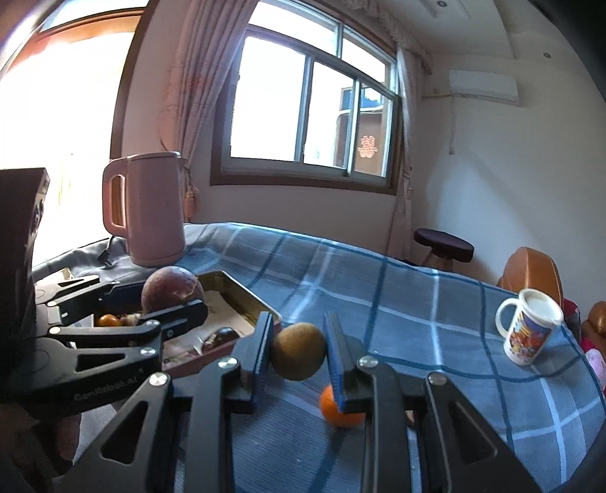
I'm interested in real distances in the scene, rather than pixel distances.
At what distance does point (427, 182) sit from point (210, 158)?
87.36 inches

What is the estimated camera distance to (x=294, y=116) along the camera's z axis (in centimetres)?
138.2

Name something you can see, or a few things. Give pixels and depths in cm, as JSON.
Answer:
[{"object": "small brown round fruit", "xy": [299, 351], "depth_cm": 9.6}]

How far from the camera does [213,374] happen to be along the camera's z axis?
7.0 centimetres

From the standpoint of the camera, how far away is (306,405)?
186 mm

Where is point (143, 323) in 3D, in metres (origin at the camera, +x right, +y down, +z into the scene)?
(-0.087, 0.036, 0.108)

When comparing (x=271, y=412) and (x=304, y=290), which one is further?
(x=304, y=290)

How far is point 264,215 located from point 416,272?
1154mm

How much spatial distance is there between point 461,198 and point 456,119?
88.5 centimetres

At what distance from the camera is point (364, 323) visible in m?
0.316

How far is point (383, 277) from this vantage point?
1.270 ft

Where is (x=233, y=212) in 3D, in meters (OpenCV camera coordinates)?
(-0.356, -0.268, 1.284)

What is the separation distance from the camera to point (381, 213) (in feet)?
7.120

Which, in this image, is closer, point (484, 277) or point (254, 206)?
point (254, 206)

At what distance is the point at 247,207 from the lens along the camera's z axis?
1325 millimetres

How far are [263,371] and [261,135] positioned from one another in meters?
1.487

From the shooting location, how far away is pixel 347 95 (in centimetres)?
156.1

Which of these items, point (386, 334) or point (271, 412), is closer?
point (271, 412)
